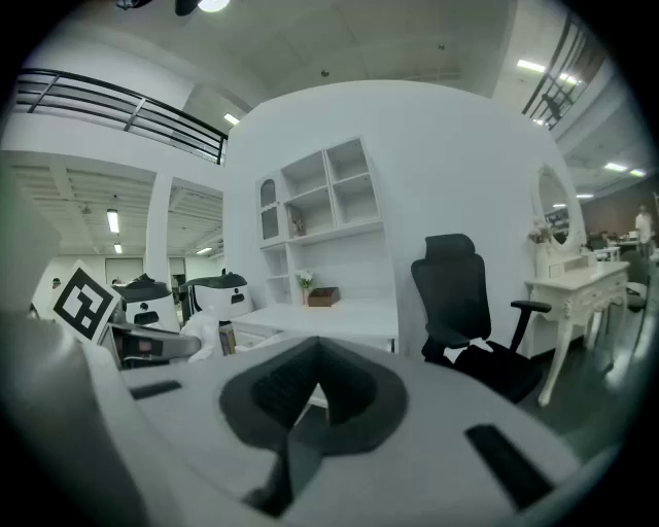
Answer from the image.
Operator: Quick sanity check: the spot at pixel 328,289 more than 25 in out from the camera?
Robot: yes
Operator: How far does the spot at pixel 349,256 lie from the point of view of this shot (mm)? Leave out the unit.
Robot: 1165
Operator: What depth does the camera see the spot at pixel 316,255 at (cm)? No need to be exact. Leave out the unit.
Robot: 127
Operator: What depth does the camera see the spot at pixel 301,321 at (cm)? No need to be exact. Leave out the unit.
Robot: 79
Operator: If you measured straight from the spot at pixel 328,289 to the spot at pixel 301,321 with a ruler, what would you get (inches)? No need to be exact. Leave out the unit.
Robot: 16
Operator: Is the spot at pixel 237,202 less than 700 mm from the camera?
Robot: no
